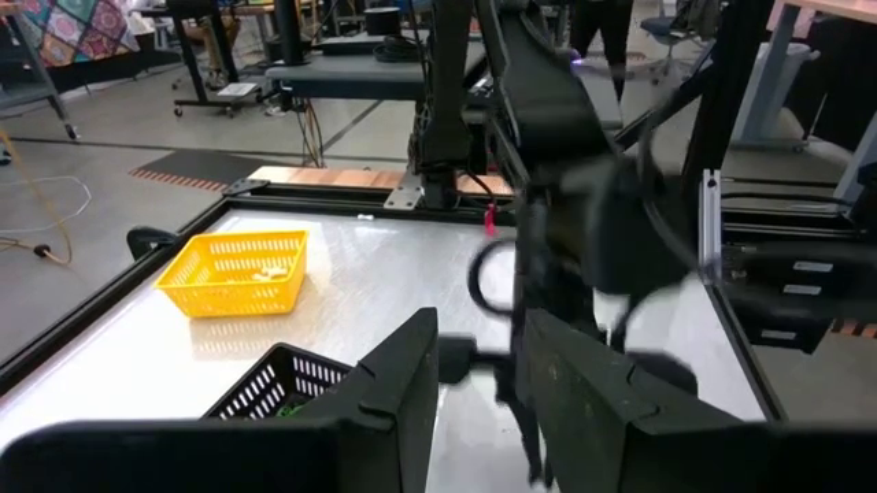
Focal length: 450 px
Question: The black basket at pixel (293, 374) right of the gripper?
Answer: no

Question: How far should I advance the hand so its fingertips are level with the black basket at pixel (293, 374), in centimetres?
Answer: 25.3 cm

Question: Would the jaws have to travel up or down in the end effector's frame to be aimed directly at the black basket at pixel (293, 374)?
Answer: down

